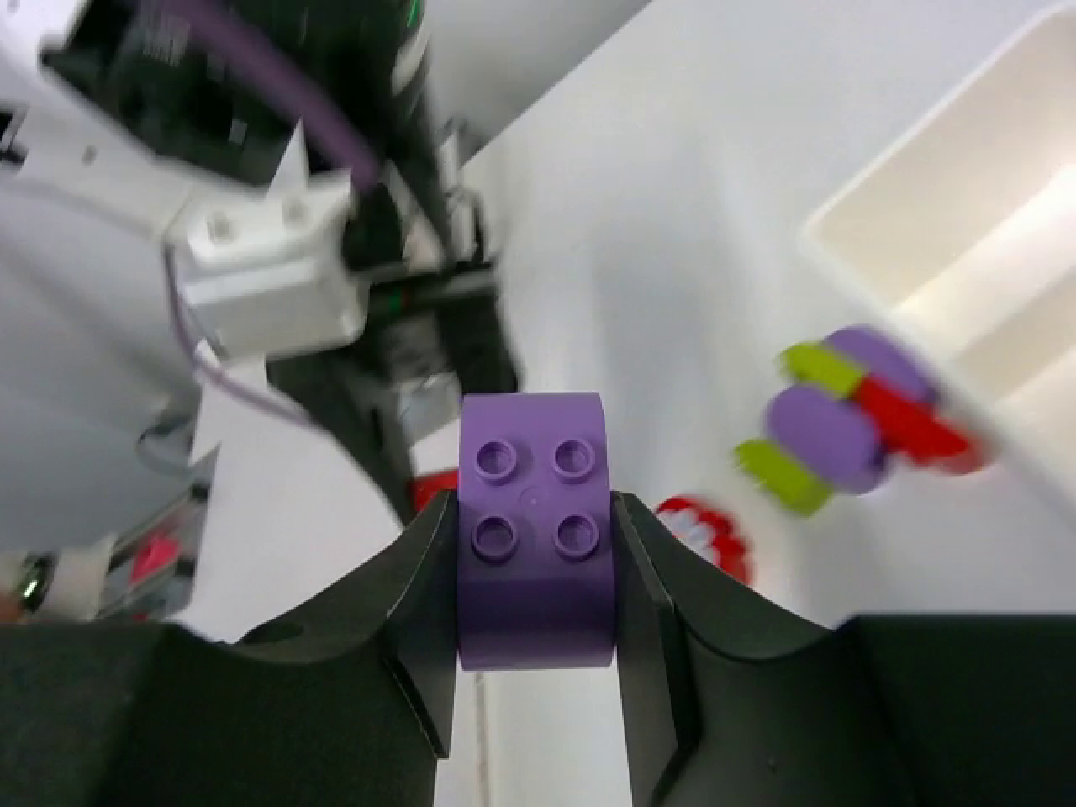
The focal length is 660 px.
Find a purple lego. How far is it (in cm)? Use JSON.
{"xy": [535, 601], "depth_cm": 12.4}
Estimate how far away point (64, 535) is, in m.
1.763
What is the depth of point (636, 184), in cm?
55.3
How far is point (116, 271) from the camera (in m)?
1.041
